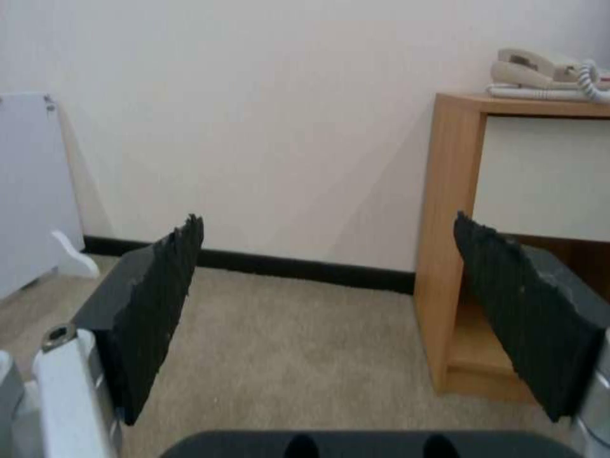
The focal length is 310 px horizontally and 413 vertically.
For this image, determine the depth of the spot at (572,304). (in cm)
7.6 centimetres
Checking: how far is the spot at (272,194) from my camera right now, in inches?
36.0 inches
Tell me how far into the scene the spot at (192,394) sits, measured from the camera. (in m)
0.632 metres
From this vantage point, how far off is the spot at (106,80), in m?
0.901 metres
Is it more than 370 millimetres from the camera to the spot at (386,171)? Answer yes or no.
yes
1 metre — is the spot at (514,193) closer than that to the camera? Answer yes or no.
yes
